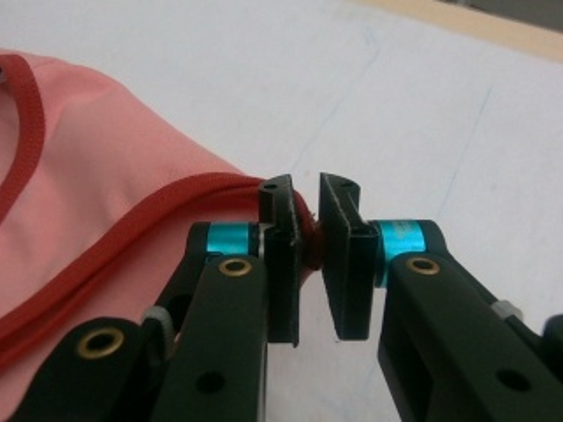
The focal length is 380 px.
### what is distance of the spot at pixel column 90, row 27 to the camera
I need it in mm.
264 mm

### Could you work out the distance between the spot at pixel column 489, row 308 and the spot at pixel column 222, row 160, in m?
0.15 m

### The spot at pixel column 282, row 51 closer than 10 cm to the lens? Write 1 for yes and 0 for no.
0

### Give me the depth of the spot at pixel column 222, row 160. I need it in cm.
19 cm

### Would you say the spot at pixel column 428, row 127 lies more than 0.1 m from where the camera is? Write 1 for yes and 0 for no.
1

